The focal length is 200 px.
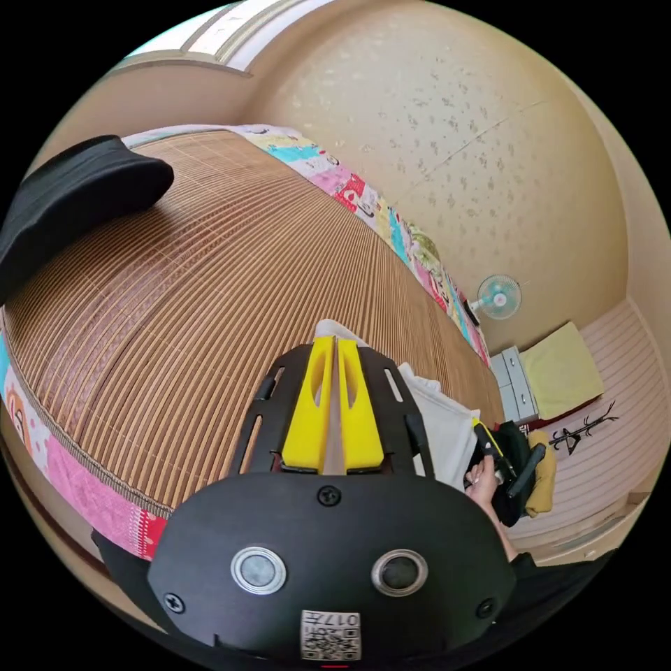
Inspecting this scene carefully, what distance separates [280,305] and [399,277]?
2.089 feet

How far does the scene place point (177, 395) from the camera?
7.39 inches

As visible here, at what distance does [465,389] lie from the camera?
0.840m

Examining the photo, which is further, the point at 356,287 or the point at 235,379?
the point at 356,287

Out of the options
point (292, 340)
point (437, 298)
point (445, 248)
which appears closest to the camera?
point (292, 340)

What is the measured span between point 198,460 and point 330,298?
40.0cm

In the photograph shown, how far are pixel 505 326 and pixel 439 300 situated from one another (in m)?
1.590

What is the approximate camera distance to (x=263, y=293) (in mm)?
335

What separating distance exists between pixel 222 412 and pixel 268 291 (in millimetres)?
224

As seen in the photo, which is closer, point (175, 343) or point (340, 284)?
point (175, 343)

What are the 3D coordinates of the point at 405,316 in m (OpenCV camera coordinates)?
(0.238, -0.095, 0.689)

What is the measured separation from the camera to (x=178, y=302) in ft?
0.750

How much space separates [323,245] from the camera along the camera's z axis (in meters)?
0.534

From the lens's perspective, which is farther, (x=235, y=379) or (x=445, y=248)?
(x=445, y=248)

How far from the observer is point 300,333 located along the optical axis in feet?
1.154

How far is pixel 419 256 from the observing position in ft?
4.159

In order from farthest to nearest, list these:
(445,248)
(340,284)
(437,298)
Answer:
(445,248) > (437,298) > (340,284)

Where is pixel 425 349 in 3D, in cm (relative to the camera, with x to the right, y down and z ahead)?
(31.7, 2.2, 69.3)

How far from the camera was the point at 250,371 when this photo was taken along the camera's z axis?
264 mm

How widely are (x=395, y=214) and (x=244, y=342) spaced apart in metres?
1.649

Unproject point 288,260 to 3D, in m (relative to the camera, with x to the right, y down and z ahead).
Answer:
(-0.118, -0.187, 0.414)

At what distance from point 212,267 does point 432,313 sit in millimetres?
940

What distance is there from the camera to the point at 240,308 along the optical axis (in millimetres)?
294
